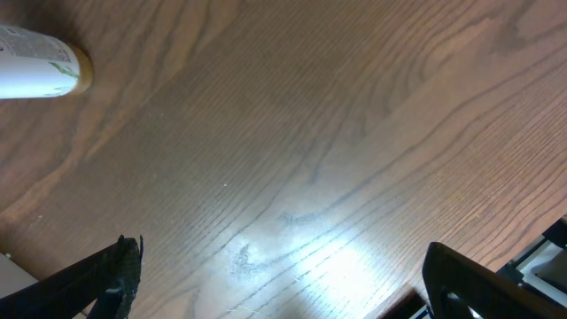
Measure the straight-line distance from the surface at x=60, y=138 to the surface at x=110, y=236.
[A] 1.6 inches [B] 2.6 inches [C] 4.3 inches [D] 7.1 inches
C
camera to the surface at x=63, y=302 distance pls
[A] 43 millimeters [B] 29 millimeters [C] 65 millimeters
C
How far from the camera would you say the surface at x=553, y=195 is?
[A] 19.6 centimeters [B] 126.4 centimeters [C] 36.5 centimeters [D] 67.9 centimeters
C
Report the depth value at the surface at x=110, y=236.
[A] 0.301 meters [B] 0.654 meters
A
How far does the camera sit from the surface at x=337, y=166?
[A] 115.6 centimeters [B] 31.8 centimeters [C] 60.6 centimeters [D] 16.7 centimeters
B
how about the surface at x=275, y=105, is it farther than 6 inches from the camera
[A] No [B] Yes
B
